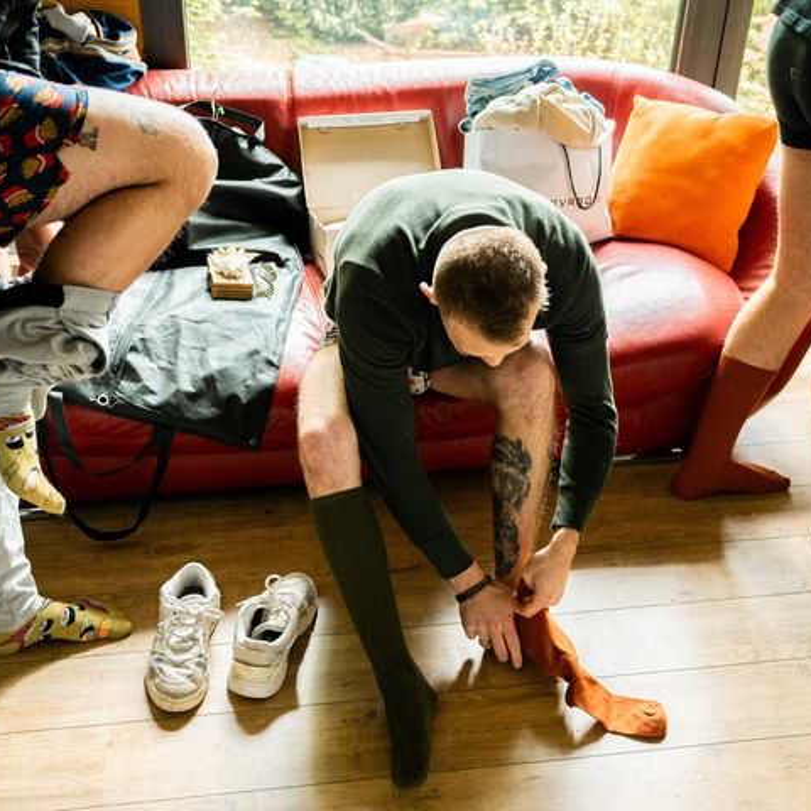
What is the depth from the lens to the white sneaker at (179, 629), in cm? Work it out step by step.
Edge pixels: (198, 562), (173, 714)
Physical size across the view ≈ 28.3 cm
Apparent size = √((198 − 173)² + (714 − 562)²) = 154 px
Focal length ≈ 930 px
Distance = focal length × physical size / apparent size = 930 × 28.3 / 154 = 170.9 cm
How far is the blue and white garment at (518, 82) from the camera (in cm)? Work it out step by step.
Edge pixels: (458, 124), (602, 105)
Physical size across the view ≈ 38.2 cm
Apparent size = √((602 − 458)² + (124 − 105)²) = 145 px
Distance = focal length × physical size / apparent size = 930 × 38.2 / 145 = 245.0 cm
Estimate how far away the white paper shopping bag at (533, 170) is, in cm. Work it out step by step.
Edge pixels: (463, 166), (612, 166)
Physical size across the view ≈ 37.6 cm
Apparent size = 612 − 463 = 149 px
Distance = focal length × physical size / apparent size = 930 × 37.6 / 149 = 234.7 cm
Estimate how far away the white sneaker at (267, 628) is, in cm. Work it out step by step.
Edge pixels: (283, 574), (261, 699)
Physical size across the view ≈ 23.4 cm
Apparent size = √((283 − 261)² + (699 − 574)²) = 127 px
Distance = focal length × physical size / apparent size = 930 × 23.4 / 127 = 171.4 cm
